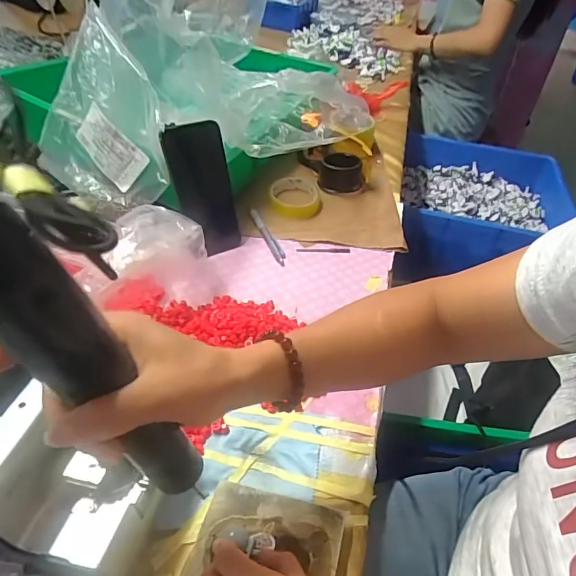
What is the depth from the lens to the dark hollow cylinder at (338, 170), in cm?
74.9
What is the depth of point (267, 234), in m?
0.633
